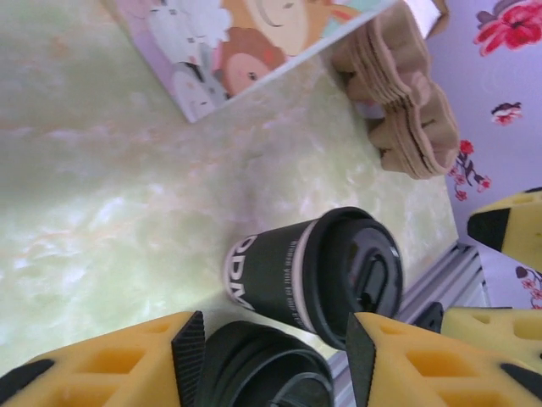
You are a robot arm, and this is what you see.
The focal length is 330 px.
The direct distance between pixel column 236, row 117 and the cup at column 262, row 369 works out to 20.7 centimeters.
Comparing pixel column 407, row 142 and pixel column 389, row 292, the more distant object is pixel column 407, row 142.
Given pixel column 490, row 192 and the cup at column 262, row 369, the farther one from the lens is pixel column 490, row 192.
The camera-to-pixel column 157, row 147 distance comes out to 25.0 centimeters.
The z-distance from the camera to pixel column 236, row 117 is 30.3 centimeters.
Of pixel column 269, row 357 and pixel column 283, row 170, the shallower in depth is pixel column 269, row 357.
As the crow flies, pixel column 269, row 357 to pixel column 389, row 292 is 8.6 centimeters.
